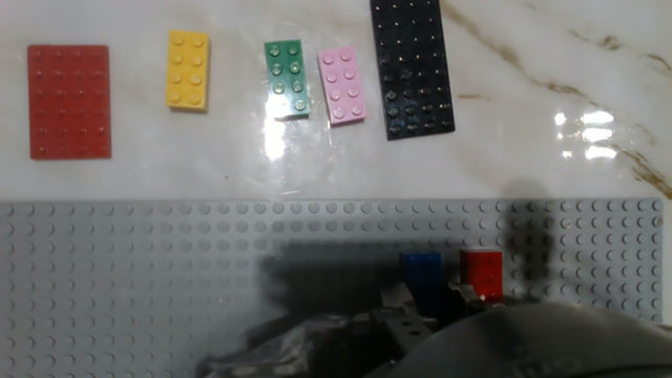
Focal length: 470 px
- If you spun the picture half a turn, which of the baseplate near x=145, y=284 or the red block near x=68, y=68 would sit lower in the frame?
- the red block
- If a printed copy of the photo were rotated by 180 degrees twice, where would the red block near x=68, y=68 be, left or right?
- left
